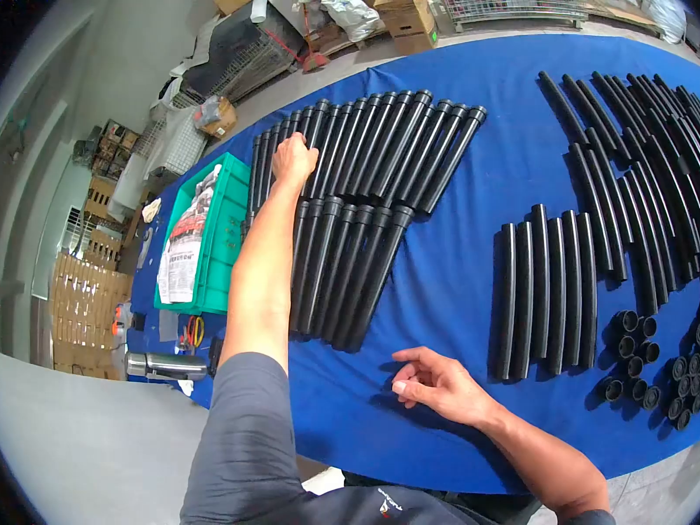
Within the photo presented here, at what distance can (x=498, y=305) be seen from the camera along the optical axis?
33.3 cm

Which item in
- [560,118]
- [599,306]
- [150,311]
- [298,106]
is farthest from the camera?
[150,311]

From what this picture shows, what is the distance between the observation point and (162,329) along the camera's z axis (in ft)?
2.657

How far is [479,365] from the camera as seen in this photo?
1.076 ft

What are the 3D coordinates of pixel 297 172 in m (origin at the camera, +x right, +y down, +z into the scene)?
(-0.089, -0.151, 0.430)

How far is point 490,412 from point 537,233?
0.255 m

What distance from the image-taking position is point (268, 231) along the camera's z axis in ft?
1.124

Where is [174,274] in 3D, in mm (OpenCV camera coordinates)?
(-430, 27, 550)

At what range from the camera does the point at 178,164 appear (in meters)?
2.444

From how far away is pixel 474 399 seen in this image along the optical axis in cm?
26.4

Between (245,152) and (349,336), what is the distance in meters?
0.754

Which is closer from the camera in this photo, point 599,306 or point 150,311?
point 599,306

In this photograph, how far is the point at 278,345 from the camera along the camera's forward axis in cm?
26.7

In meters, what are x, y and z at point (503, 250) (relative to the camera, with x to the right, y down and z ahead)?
(0.222, -0.018, 0.342)

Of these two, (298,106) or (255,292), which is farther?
(298,106)

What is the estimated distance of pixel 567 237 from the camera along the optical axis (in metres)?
0.286

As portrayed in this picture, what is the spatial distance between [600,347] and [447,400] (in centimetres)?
23.9

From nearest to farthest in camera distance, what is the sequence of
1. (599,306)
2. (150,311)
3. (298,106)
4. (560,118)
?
(599,306), (560,118), (298,106), (150,311)

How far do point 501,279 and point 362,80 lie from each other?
0.634 meters

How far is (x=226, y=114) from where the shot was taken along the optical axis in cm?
247.1

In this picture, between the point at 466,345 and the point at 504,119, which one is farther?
the point at 504,119

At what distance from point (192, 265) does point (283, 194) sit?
0.326 meters

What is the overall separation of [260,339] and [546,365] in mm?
355
